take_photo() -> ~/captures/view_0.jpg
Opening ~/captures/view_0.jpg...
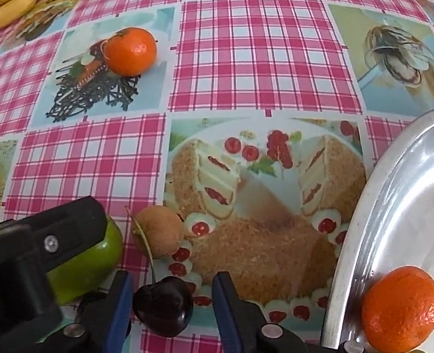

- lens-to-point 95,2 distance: 9.3 inches
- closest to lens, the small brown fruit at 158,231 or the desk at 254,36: the small brown fruit
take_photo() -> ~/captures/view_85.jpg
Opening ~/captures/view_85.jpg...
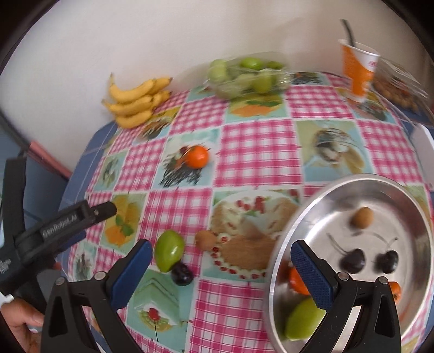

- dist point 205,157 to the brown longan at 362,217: 8.8 inches
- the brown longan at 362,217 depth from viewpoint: 5.2 inches
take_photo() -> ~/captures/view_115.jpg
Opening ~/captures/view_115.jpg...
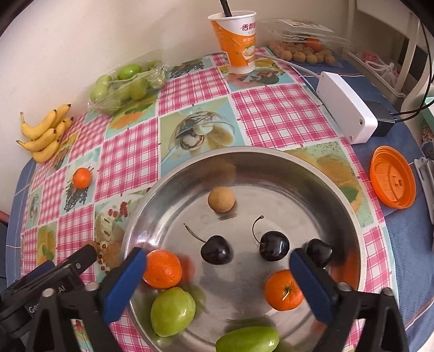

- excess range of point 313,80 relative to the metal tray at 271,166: 3.4 inches
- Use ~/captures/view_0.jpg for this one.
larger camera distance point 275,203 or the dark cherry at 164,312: point 275,203
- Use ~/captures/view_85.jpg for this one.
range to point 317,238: 6.3 inches
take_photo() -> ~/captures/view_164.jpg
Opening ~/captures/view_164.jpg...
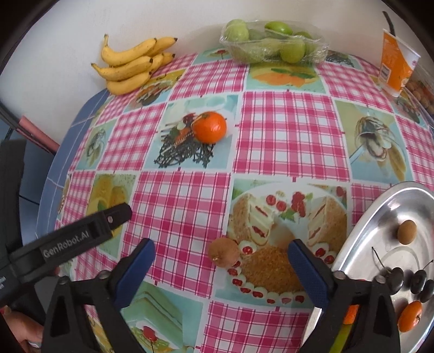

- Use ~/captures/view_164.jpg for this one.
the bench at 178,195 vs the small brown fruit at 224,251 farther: the bench
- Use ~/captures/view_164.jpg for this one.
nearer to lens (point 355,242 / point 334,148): point 355,242
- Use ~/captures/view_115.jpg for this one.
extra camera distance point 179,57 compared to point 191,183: 6.9 inches
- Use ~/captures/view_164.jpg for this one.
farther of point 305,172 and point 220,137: point 220,137
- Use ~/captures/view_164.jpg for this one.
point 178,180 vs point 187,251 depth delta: 1.1 inches
